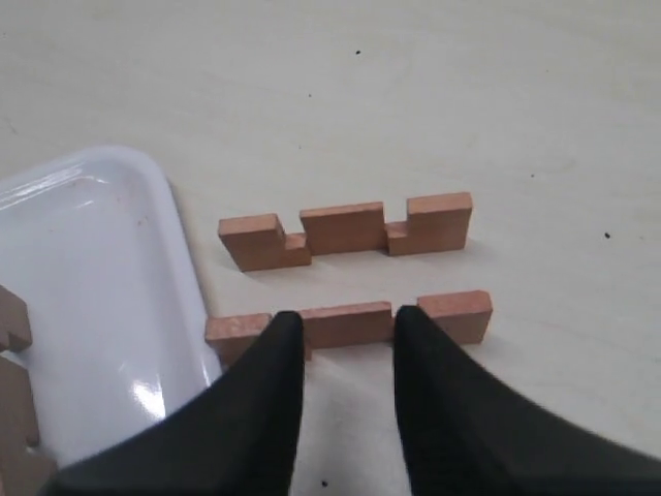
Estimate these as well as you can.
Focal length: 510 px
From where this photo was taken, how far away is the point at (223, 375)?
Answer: Approximately 87 mm.
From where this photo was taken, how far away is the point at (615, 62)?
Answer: Approximately 203 mm.
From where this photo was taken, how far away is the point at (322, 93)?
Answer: Approximately 214 mm.
